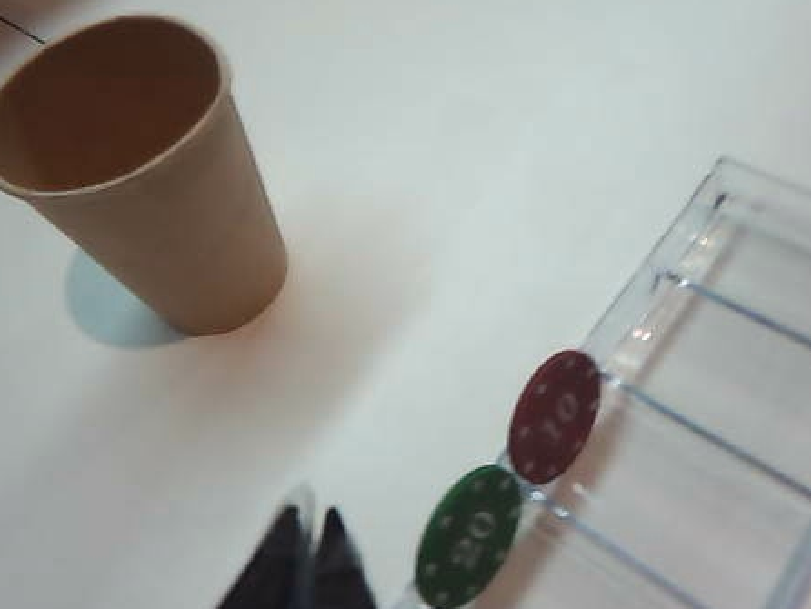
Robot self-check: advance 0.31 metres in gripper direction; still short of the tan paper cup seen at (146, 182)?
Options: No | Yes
No
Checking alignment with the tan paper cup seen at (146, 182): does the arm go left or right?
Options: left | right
left
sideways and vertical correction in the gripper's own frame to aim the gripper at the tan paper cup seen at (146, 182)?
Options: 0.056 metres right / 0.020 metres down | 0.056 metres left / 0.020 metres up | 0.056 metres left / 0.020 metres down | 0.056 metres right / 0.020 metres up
0.056 metres left / 0.020 metres down
